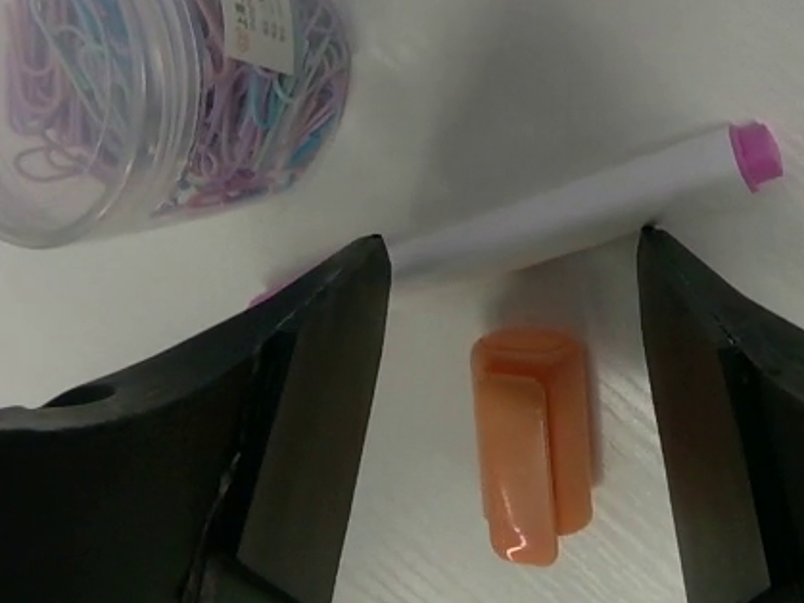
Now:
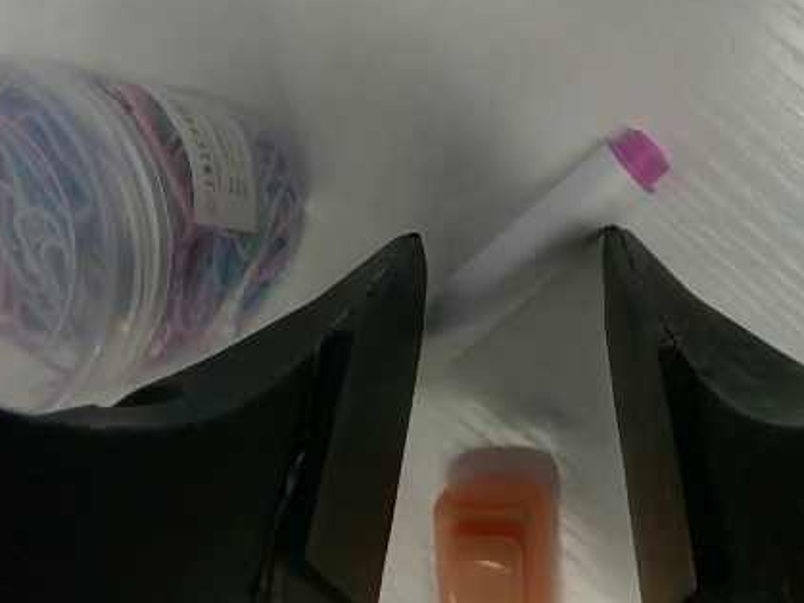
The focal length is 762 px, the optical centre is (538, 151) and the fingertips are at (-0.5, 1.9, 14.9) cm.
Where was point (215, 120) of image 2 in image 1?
out of view
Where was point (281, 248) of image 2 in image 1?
[328, 99]
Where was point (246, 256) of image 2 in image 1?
[287, 98]
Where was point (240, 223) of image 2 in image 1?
[277, 64]
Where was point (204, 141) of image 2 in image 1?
out of view
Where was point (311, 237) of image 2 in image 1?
[360, 93]
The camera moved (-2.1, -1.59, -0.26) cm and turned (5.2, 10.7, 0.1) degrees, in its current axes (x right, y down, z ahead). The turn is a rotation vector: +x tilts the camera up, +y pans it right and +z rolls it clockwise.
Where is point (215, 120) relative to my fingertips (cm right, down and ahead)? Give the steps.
Match in image 1: out of view, so can't triangulate
Depth ≈ 13.9 cm
Right of the camera = (x − centre x) × depth ÷ focal length = (215 − 538) × 13.9 ÷ 762 = -5.9 cm
Down from the camera = (y − centre y) × depth ÷ focal length = (120 − 151) × 13.9 ÷ 762 = -0.6 cm
From the fingertips = (right, down, depth) − fingertips = (-5.9, -0.6, 13.9) − (-0.5, 1.9, 14.9) = (-5.4, -2.5, -1.0) cm
Between the fingers? no
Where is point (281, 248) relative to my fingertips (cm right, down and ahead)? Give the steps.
Match in image 1: (328, 99)
Lens distortion: small
Corrected for the turn = (328, 99) rotated by (-5.2, -10.7, -0.1) degrees = (165, 168)
Shift in x = 165 − 281 = -116 px
Pixels from centre = 165 − 538 = -373 px
Depth = (focal length × move right − pixels from centre × move ahead) ÷ shift = (762 × (-2.1) − (-373) × (-0.26)) ÷ (-116) = (-1600.2 − 96.98) ÷ (-116) = -1697.18 ÷ (-116) = 14.6 cm
Right of the camera = (x − centre x) × depth ÷ focal length = (281 − 538) × 14.6 ÷ 762 = -4.9 cm
Down from the camera = (y − centre y) × depth ÷ focal length = (248 − 151) × 14.6 ÷ 762 = 1.9 cm
From the fingertips = (right, down, depth) − fingertips = (-4.9, 1.9, 14.6) − (-0.5, 1.9, 14.9) = (-4.4, 0.0, -0.3) cm
Between the fingers? maybe
